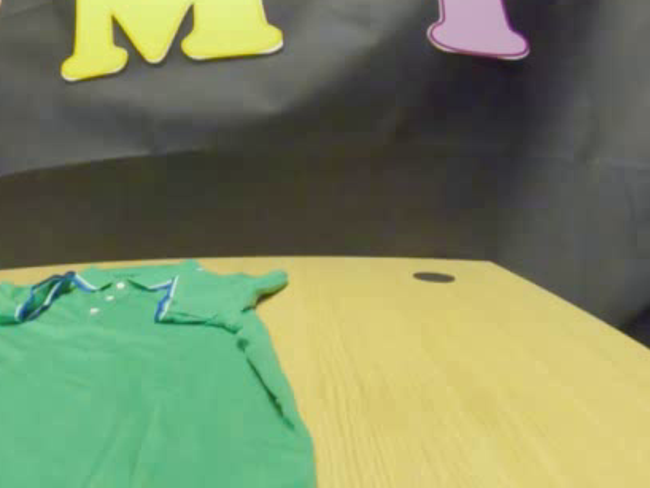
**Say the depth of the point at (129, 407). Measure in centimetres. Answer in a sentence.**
It's roughly 27.4cm from the lens.

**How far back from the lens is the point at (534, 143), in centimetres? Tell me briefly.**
Somewhere near 72.7cm.

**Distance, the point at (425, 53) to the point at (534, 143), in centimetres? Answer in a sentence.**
It's about 21.5cm.

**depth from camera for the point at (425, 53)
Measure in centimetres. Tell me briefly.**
70.0cm or so.

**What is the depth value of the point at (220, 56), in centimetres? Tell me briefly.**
Estimated at 71.4cm.

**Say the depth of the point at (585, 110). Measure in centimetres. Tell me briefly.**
70.4cm, roughly.

